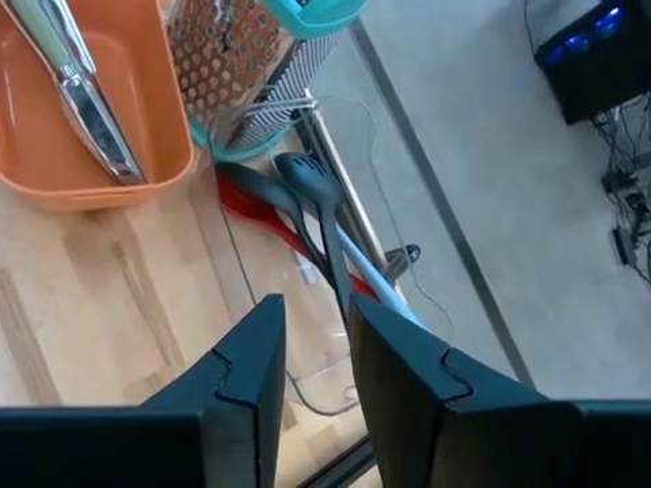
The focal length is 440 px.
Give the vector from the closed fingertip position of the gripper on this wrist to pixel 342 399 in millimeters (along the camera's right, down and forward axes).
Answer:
(16, 140, 343)

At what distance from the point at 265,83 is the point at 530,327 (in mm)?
1869

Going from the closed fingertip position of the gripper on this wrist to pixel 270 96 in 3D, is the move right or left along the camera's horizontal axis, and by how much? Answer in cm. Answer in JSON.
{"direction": "left", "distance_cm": 4.8}

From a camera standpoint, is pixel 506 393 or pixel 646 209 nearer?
pixel 506 393

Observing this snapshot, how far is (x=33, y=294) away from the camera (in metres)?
0.335

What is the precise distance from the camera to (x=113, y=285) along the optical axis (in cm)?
36.9

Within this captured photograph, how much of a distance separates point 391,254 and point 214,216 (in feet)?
0.652

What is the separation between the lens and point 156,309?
0.382 meters

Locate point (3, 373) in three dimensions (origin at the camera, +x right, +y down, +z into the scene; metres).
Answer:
(-0.245, 0.099, 0.313)

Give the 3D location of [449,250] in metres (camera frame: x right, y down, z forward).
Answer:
(0.486, 0.024, 1.810)

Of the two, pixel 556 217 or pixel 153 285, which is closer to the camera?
pixel 153 285

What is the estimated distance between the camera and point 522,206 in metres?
2.123

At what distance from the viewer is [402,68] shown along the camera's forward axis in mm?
1956

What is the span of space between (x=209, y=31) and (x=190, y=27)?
0.026 metres

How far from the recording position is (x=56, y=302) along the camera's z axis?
34.2cm

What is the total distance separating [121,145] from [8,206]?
0.343ft

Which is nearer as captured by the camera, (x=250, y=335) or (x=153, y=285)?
(x=250, y=335)

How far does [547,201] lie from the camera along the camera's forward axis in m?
2.226

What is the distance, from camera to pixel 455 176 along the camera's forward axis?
1942 millimetres

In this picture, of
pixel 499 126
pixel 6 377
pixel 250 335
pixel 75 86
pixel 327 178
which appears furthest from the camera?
pixel 499 126

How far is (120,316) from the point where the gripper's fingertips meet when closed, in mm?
314

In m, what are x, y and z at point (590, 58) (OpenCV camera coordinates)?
(1.326, -0.931, 2.335)

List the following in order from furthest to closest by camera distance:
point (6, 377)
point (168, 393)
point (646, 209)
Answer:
point (646, 209)
point (6, 377)
point (168, 393)

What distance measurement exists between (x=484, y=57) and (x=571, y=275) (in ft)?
3.748

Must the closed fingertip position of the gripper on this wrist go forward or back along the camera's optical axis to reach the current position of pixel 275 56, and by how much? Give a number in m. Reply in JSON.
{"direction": "forward", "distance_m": 0.227}

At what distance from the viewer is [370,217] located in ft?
1.681

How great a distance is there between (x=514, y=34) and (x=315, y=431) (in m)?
2.636
